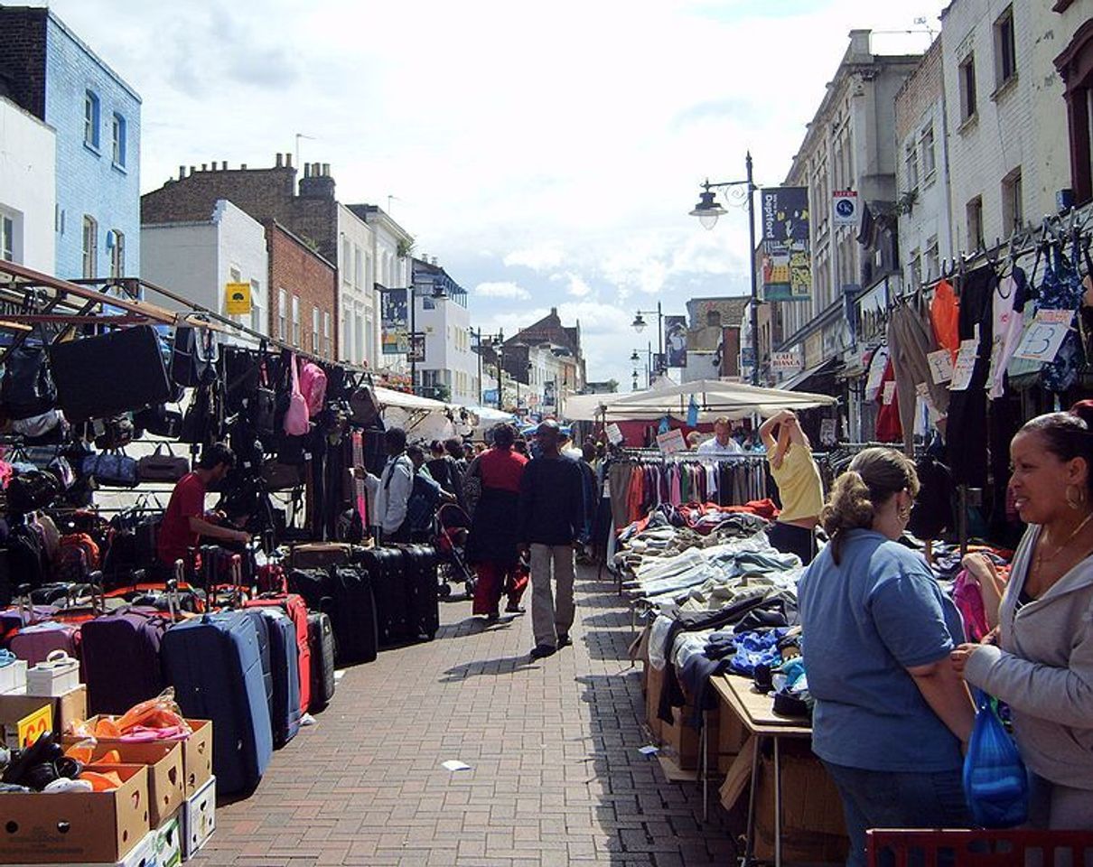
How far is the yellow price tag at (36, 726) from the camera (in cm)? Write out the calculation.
Edge pixels: (50, 704), (19, 748)
Physical size ≈ 26.7 cm
Size in pixels = √((50 - 19)² + (748 - 704)²) = 54 px
Focal length ≈ 1080 px
Depth = focal length × physical size / size in pixels = 1080 × 26.7 / 54 = 534.0 cm
